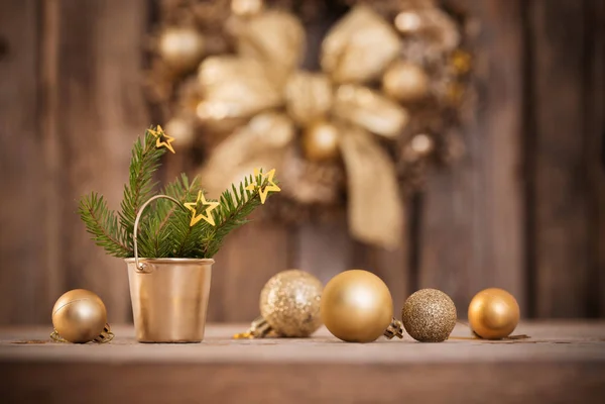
Q: How wide is the small gold bauble at pixel (356,306) from the gripper's point of view in meters? Round it.
A: Roughly 0.06 m.
Q: What's the camera depth reading for the small gold bauble at pixel (356,306) in meters? Round it.
A: Roughly 0.92 m.
Q: How far does the camera sit from the gold metal bucket at pixel (168,295) in meters? Round it.
A: Roughly 0.91 m.
Q: Hey, how wide's the gold metal bucket at pixel (168,295) in meters? Round it.
A: Roughly 0.06 m.
Q: Would the gold christmas ornament at pixel (287,306) go between two walls 0.03 m apart? (Y/N)
A: N.
